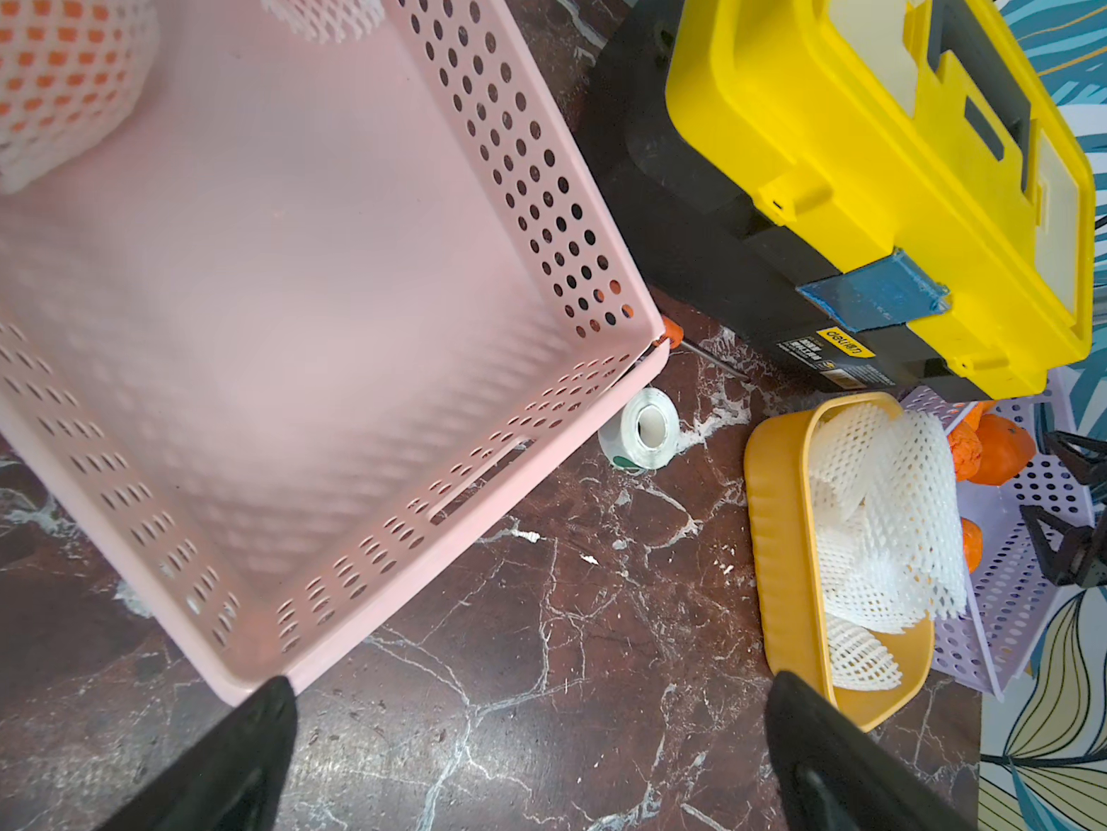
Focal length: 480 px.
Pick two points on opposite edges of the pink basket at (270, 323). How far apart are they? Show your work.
Real size ~ 25.6 cm
Edges: (21, 456), (519, 36)
Apparent size = sqrt((519 - 21)**2 + (456 - 36)**2) = 651 px
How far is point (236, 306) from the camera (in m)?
0.242
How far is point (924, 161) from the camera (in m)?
0.222
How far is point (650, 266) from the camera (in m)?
0.345
